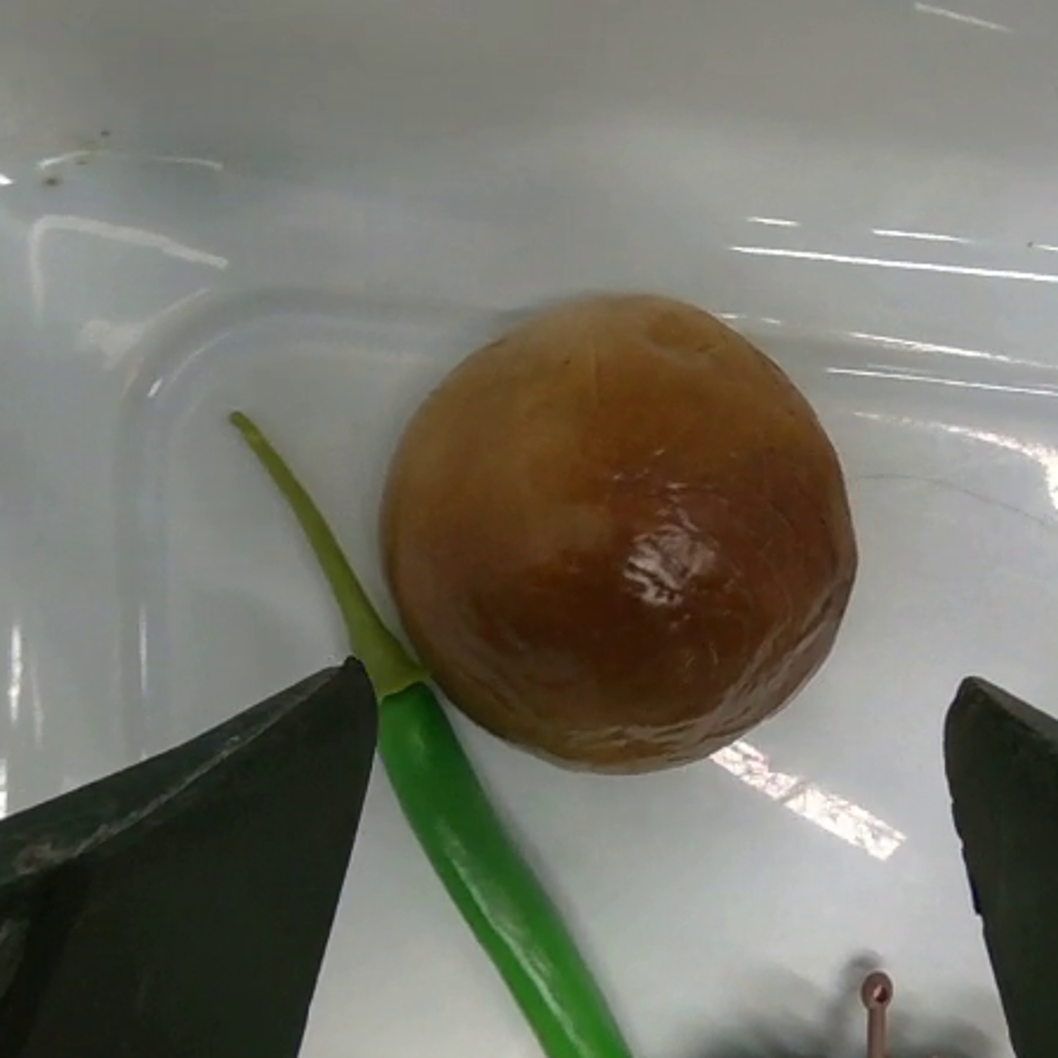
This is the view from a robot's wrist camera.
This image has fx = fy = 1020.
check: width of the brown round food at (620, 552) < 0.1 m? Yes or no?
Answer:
yes
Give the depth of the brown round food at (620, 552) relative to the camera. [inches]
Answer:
5.5 in
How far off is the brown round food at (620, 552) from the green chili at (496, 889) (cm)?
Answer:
7.4 cm
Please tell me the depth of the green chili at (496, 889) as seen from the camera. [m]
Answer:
0.179 m
